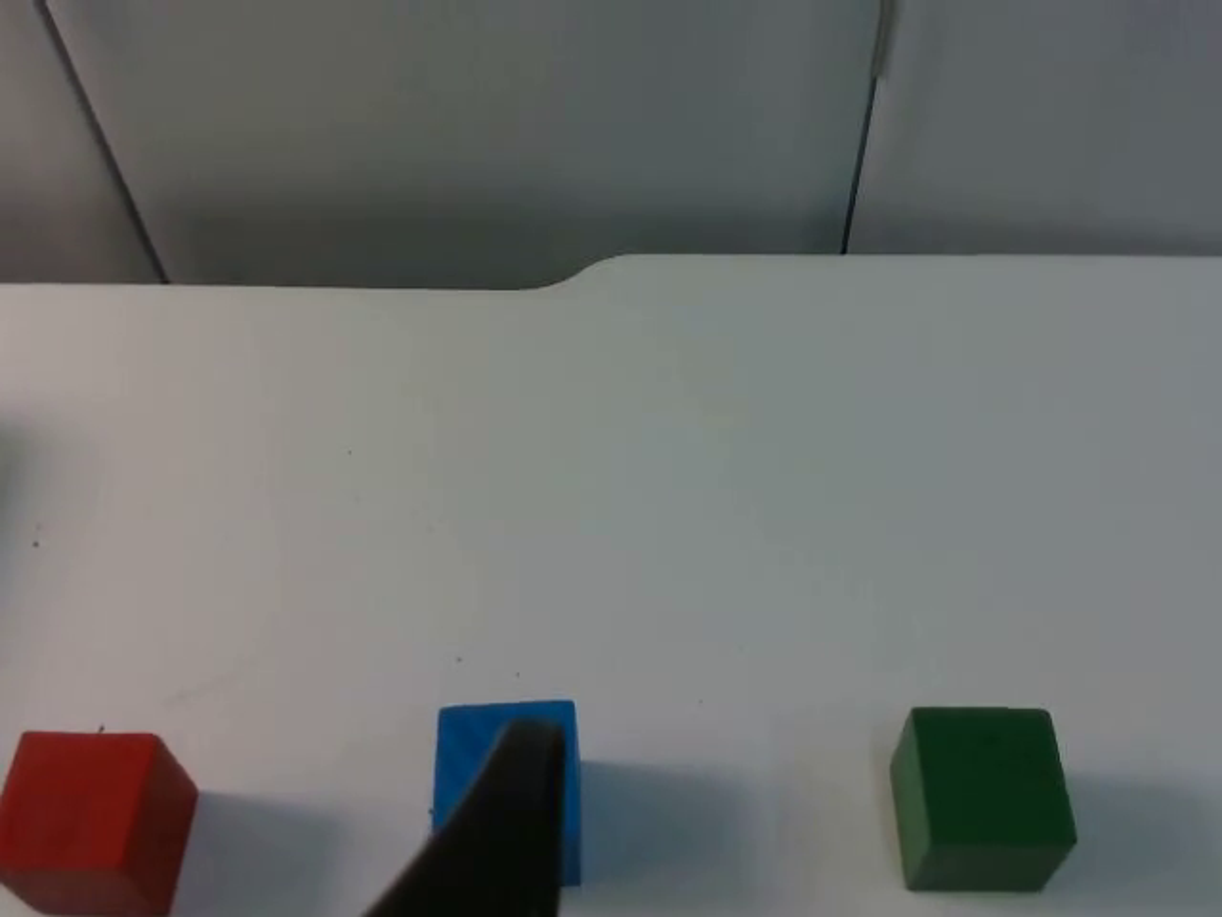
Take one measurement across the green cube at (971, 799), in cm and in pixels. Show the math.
Actual size ≈ 6.5 cm
Endpoints: (892, 799), (1070, 799)
Apparent size = 1070 - 892 = 178 px
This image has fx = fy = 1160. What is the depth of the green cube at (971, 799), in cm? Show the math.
Distance = focal length × actual size / apparent size = 1160 × 6.5 / 178 = 42.4 cm
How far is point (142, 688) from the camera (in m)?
0.493
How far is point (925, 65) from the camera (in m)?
0.597
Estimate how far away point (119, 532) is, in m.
0.546
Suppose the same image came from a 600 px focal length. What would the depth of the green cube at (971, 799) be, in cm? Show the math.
Distance = focal length × actual size / apparent size = 600 × 6.5 / 178 = 21.9 cm
